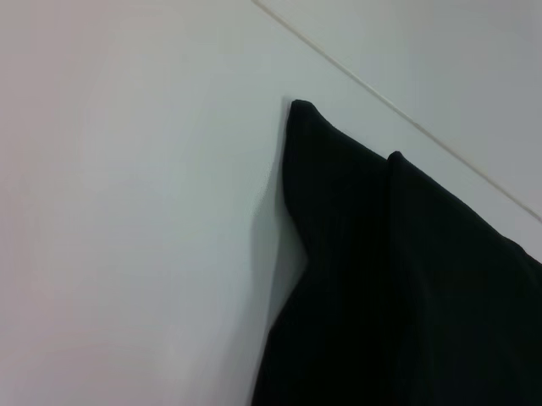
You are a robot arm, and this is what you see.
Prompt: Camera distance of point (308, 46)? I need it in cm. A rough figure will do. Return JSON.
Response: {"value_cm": 32}

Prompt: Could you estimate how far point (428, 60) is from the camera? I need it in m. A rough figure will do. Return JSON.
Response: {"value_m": 0.40}

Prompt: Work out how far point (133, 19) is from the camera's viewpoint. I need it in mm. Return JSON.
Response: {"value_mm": 236}

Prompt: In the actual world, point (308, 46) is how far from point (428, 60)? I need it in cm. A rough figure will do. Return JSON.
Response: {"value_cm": 14}

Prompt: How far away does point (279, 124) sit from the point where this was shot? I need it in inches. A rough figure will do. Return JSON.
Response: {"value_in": 11}

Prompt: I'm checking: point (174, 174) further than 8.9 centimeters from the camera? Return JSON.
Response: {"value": true}

